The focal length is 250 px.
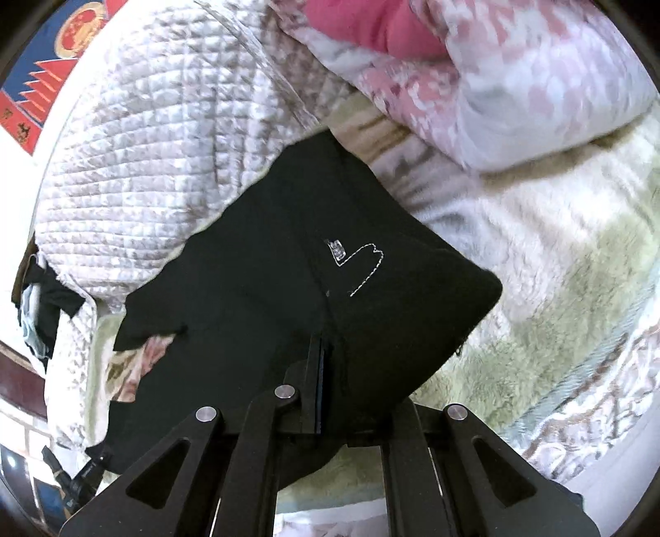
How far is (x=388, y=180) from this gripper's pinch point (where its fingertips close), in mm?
166

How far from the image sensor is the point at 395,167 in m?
0.23

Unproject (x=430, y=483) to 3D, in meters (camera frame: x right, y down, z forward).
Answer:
(0.024, 0.048, 0.041)

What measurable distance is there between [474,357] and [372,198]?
0.14 metres

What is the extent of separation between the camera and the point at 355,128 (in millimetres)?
309

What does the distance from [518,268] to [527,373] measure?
0.06 metres

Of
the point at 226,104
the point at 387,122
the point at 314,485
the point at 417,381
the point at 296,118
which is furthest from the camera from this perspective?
the point at 296,118

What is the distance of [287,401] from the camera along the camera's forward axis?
0.247 ft

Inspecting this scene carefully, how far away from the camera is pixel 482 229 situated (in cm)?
14.7

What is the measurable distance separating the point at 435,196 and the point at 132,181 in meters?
0.57

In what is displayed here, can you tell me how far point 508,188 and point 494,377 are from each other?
5.12 inches

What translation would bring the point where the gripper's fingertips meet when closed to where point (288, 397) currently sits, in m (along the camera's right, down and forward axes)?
(-0.015, 0.004, -0.051)

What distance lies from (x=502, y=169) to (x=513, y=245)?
0.07 m

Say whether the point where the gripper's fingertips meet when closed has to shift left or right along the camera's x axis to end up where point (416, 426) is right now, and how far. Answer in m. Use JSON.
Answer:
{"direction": "right", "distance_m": 0.025}

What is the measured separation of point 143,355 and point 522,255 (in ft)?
1.74

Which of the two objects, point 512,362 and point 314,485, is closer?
point 512,362

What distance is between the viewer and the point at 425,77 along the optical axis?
0.586 ft

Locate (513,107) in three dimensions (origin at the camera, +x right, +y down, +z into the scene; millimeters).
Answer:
(102, -93, 87)

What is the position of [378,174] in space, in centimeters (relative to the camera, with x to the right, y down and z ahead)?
(4.9, -10.1, 23.3)

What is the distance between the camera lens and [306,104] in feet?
1.27

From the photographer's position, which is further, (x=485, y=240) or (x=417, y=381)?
(x=485, y=240)

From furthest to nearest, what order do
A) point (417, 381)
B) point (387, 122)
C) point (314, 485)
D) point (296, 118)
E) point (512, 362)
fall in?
point (296, 118) > point (387, 122) > point (314, 485) > point (512, 362) > point (417, 381)

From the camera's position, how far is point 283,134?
417mm

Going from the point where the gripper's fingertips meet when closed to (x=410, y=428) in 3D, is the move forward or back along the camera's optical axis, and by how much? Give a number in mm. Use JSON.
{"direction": "back", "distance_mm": 66}

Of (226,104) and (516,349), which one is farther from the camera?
(226,104)

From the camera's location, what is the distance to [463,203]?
0.17 meters

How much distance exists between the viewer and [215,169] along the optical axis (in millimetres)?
420
